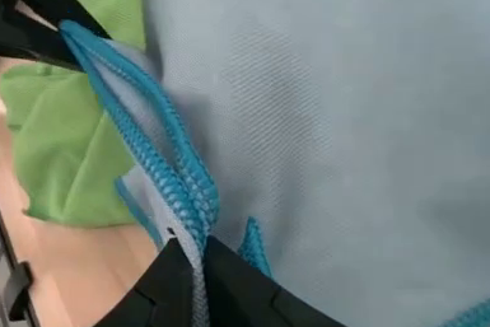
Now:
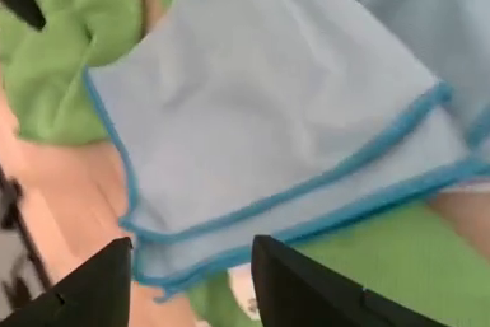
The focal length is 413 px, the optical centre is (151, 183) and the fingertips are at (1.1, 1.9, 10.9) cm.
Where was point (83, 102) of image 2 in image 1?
[95, 186]
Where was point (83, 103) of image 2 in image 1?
[95, 187]
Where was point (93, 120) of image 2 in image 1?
[108, 201]
